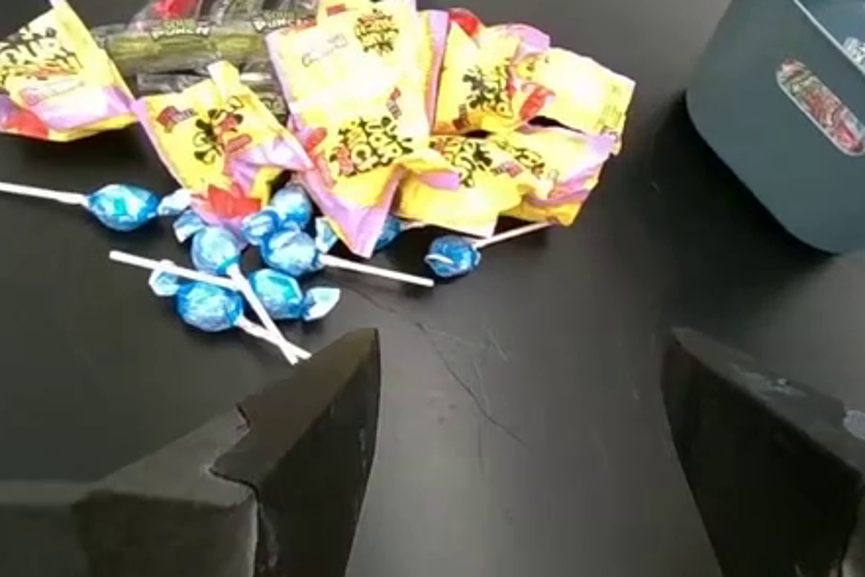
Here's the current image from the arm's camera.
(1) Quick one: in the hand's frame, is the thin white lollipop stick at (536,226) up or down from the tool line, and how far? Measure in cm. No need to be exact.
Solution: Down 5 cm.
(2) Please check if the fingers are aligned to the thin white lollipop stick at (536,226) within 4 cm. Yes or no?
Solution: No.
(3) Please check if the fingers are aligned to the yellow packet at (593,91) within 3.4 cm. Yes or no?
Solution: No.
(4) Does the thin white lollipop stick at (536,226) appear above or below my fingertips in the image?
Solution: Above.
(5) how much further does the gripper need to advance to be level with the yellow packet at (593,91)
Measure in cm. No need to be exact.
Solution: 29 cm.
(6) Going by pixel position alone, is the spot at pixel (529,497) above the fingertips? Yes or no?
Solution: No.
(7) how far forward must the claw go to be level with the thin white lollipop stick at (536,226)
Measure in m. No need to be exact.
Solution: 0.23 m.
